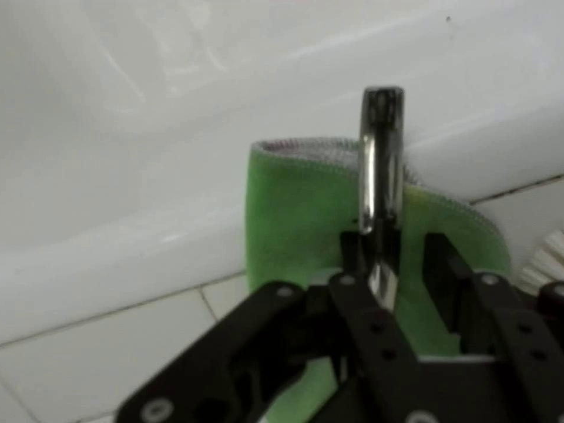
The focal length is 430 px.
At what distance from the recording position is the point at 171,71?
0.174 m

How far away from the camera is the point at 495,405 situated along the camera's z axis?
3.15 inches

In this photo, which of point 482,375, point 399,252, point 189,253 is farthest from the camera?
point 189,253

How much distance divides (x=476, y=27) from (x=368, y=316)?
0.121 metres

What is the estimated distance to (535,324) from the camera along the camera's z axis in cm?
9.4

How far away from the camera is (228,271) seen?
18.0 centimetres

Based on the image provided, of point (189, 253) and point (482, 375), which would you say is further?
point (189, 253)

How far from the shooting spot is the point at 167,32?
0.170 m

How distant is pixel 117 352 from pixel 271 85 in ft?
0.451

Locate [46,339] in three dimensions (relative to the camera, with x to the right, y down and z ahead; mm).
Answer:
(-104, 57, 201)

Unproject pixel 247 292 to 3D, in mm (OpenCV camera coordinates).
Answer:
(-15, 35, 186)

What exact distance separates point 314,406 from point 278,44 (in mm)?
146

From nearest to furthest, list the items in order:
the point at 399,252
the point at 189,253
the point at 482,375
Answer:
the point at 482,375, the point at 399,252, the point at 189,253

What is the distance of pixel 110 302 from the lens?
19.0 centimetres

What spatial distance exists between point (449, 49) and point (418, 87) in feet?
0.059

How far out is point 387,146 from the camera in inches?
5.38

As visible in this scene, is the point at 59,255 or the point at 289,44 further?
the point at 59,255

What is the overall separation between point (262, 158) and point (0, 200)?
12.3 centimetres

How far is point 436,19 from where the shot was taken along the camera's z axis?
0.158m

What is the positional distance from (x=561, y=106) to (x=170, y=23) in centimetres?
14.9

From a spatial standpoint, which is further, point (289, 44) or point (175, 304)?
point (175, 304)

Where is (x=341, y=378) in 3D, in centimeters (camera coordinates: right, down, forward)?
(1.5, 4.3, 11.1)

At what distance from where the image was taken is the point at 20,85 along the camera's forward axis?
0.596 ft
